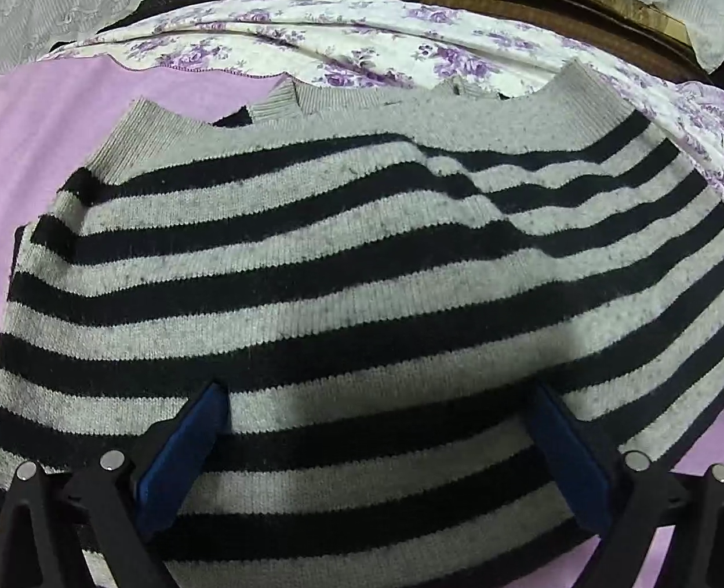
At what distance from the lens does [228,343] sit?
0.380 ft

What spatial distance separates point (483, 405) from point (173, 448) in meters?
0.093

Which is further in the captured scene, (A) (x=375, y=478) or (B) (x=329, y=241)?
(B) (x=329, y=241)

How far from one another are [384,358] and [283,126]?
116mm

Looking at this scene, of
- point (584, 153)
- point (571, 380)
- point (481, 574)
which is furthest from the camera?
point (584, 153)

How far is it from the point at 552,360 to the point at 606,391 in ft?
0.107

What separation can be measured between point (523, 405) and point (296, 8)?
0.360m

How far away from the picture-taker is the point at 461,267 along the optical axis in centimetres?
11.7

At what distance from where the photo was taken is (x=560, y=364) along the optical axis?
0.373 feet

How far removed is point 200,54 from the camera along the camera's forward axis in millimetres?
241

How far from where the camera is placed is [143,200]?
13.1cm

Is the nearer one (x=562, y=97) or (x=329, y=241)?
(x=329, y=241)

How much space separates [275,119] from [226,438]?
0.173 metres

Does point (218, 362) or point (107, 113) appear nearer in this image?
point (218, 362)

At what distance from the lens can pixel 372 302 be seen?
11.5 cm

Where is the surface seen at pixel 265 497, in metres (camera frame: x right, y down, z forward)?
(-0.030, 0.063, 0.094)

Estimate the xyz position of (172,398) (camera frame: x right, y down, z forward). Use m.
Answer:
(-0.066, 0.037, 0.108)

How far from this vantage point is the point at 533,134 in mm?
187

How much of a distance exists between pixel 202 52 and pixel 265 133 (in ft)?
0.657

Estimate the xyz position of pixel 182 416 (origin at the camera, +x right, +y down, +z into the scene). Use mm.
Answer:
(-51, 35, 87)

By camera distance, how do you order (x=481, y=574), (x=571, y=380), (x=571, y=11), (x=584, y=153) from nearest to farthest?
(x=481, y=574) → (x=571, y=380) → (x=584, y=153) → (x=571, y=11)

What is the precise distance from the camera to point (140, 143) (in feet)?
0.480

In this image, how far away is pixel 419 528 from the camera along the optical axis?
0.093m
